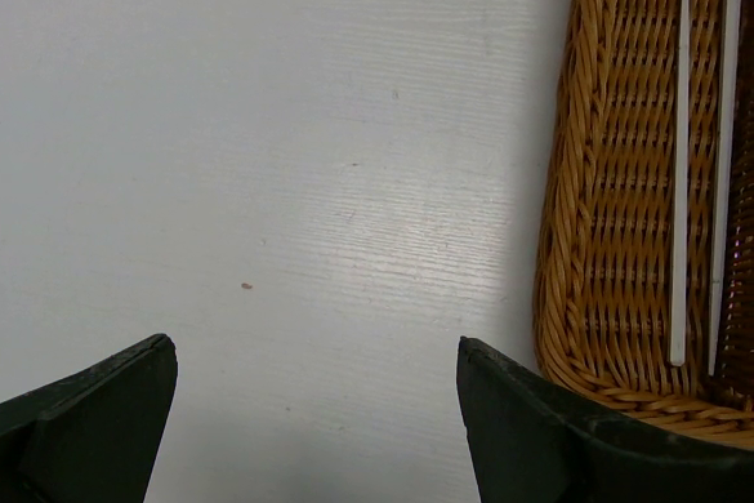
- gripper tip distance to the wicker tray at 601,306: 0.20 m.
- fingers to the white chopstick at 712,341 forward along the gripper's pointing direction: 0.07 m.
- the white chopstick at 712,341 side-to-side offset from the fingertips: Right 0.21 m.
